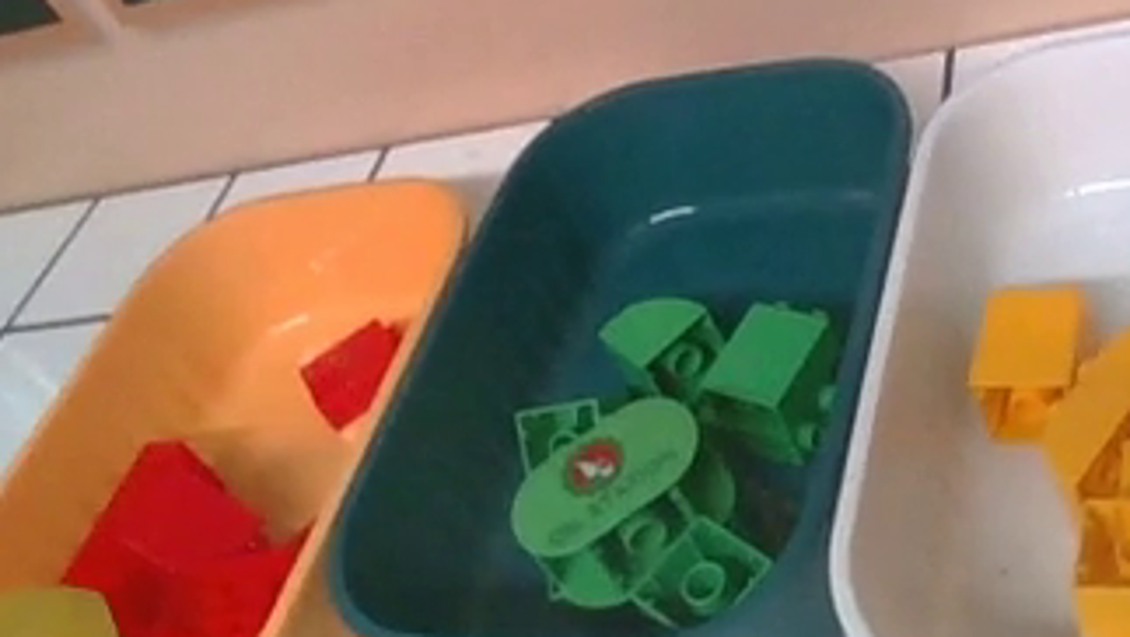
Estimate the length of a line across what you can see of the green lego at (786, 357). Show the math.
True size ≈ 4.7 cm
Edges: (746, 438), (809, 313)
Size in pixels = sqrt((809 - 746)^2 + (438 - 313)^2) = 140 px
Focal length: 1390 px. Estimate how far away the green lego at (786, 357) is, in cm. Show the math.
Distance from the camera = focal length * true size / size in pixels = 1390 * 4.7 / 140 = 46.7 cm
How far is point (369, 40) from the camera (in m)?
0.668
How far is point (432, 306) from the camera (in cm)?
49.4
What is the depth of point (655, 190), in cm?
56.8
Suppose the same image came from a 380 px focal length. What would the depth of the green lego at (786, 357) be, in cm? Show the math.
Distance from the camera = focal length * true size / size in pixels = 380 * 4.7 / 140 = 12.8 cm
